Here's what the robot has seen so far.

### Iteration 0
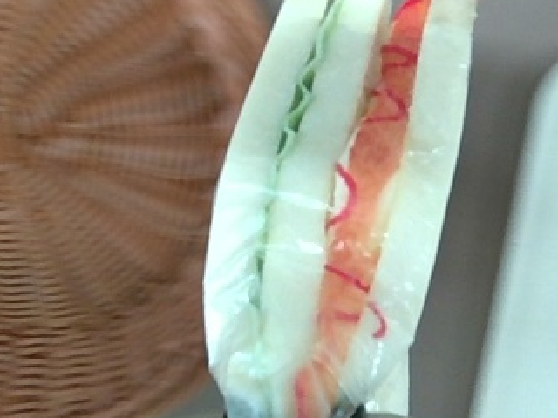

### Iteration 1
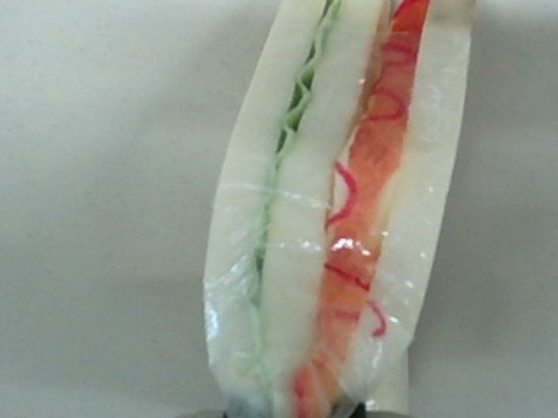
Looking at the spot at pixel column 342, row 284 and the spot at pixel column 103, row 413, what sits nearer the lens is the spot at pixel column 342, row 284.
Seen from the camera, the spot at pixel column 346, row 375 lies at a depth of 5 inches.
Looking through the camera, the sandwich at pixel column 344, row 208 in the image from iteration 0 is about 5 inches away.
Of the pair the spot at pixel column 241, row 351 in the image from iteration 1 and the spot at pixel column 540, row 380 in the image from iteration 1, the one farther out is the spot at pixel column 540, row 380 in the image from iteration 1.
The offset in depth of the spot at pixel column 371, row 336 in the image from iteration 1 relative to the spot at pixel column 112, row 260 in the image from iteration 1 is -4 inches.
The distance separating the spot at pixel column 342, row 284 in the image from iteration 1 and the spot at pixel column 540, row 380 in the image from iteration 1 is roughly 5 inches.
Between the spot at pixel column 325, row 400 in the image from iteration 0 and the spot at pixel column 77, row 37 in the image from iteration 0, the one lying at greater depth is the spot at pixel column 77, row 37 in the image from iteration 0.
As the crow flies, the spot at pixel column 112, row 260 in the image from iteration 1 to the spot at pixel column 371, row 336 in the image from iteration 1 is 5 inches.
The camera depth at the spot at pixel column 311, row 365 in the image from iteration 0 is 5 inches.
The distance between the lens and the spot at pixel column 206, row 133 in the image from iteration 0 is 12 inches.
